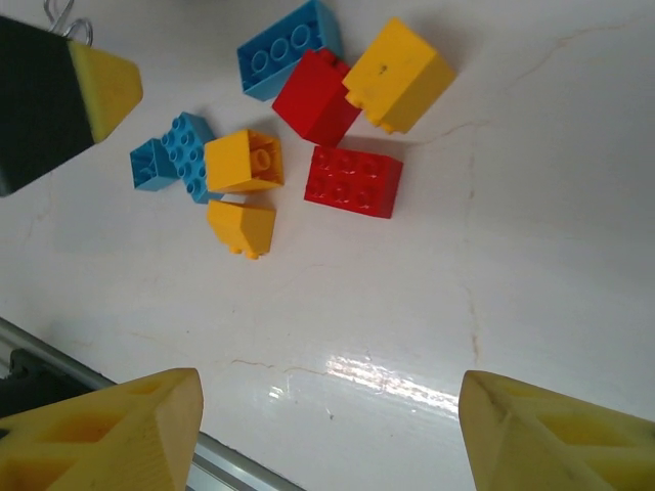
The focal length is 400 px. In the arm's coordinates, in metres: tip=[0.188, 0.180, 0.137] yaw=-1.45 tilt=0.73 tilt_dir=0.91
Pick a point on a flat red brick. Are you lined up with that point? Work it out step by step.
Flat red brick: pixel (352, 180)
Where the gripper would land, going straight down: (467, 318)
Error right in the image ≈ -0.054 m
Error up in the image ≈ 0.072 m
Image right, in the arm's axes = (cos(yaw), sin(yaw)) = (cos(-1.45), sin(-1.45)) = (0.121, -0.993)
Image up, in the arm's axes = (-sin(yaw), cos(yaw)) = (0.993, 0.121)
Move = error right × image right + error up × image up = -0.054 × (0.121, -0.993) + 0.072 × (0.993, 0.121) = (0.065, 0.062) m
New position = tip + move = (0.188, 0.180) + (0.065, 0.062) = (0.253, 0.242) m
Distance to move = √(0.065² + 0.062²) = 0.090 m
Lined up (within 0.02 m)? 0.090 ≥ 0.02, so no
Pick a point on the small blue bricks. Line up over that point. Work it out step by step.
Small blue bricks: pixel (173, 153)
Where the gripper would land, going straight down: (467, 318)
Error right in the image ≈ -0.204 m
Error up in the image ≈ 0.106 m
Image right, in the arm's axes = (cos(yaw), sin(yaw)) = (cos(-1.45), sin(-1.45)) = (0.121, -0.993)
Image up, in the arm's axes = (-sin(yaw), cos(yaw)) = (0.993, 0.121)
Move = error right × image right + error up × image up = -0.204 × (0.121, -0.993) + 0.106 × (0.993, 0.121) = (0.081, 0.215) m
New position = tip + move = (0.188, 0.180) + (0.081, 0.215) = (0.269, 0.395) m
Distance to move = √(0.081² + 0.215²) = 0.230 m
Lined up to begin with (within 0.02 m)? 0.230 ≥ 0.02, so no
